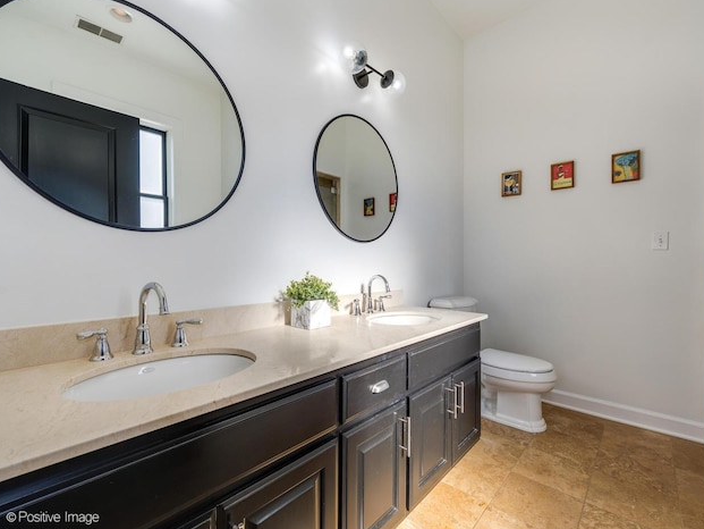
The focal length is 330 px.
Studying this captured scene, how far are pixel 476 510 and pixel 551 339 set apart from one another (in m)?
1.48

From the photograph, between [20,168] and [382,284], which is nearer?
[20,168]

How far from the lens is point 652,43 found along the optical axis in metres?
2.06

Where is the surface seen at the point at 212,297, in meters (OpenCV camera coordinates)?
(-0.53, 0.13, 1.27)

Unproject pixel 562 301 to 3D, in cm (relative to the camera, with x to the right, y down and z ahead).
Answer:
(153, 27, 239)

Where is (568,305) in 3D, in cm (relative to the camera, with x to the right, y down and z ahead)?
(155, 30, 236)

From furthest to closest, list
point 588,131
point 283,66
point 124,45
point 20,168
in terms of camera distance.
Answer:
point 588,131 → point 283,66 → point 124,45 → point 20,168

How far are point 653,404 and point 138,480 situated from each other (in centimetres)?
275

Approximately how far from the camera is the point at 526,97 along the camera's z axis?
2.54 metres

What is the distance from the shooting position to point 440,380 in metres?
1.51

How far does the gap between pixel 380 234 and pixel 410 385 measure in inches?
38.8

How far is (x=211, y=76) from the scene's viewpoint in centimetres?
128

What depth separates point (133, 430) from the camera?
59 cm

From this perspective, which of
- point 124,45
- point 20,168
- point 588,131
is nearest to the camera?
point 20,168

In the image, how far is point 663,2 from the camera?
2.01m

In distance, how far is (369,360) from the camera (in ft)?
3.70

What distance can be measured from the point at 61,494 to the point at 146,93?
1145 mm

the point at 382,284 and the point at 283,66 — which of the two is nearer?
the point at 283,66

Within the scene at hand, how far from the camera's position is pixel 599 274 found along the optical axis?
2.24 m

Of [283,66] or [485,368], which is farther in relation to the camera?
[485,368]

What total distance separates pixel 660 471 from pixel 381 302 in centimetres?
162

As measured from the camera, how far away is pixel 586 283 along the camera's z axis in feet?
7.50

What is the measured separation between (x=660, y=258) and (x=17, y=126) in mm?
3031
